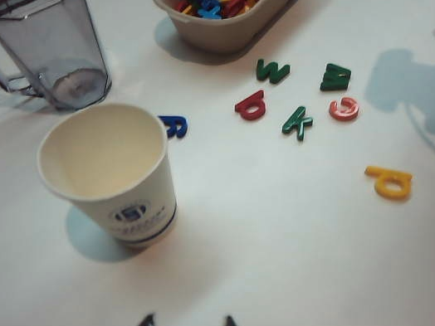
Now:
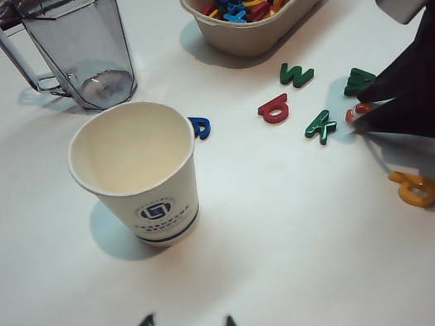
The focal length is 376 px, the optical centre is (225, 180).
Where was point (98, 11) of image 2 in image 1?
[66, 10]
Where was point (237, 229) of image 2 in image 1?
[216, 228]
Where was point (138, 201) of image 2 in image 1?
[111, 205]
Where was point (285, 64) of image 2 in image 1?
[261, 60]
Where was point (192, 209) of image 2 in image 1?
[168, 209]
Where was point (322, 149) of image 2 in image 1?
[300, 145]
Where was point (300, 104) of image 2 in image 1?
[276, 100]
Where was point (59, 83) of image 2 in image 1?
[29, 83]
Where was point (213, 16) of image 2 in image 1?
[187, 12]
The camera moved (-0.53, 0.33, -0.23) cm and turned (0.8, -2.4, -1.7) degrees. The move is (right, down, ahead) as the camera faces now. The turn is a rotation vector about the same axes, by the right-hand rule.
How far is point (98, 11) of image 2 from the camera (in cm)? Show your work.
In image 1: (66, 10)
Lens distortion: small
With the camera's turn undone = (66, 10) rotated by (-0.8, 2.4, 1.7) degrees = (90, 15)
Parallax in x = 90 - 98 = -8 px, too small to triangulate
Depth ≈ 29.3 cm
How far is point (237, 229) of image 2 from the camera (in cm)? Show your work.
In image 1: (216, 228)
Lens distortion: small
With the camera's turn undone = (216, 228) rotated by (-0.8, 2.4, 1.7) degrees = (230, 233)
Parallax in x = 230 - 237 = -7 px, too small to triangulate
Depth ≈ 27.7 cm
